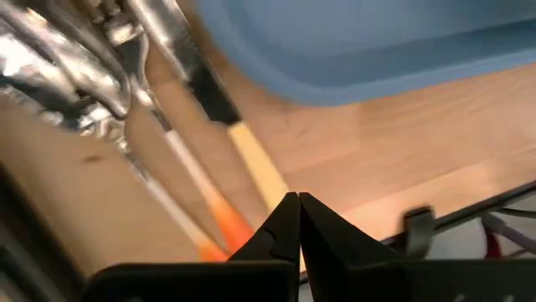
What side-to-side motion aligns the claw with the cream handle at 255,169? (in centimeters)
1.8 centimeters to the left.

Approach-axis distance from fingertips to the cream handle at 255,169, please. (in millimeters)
44 millimeters.

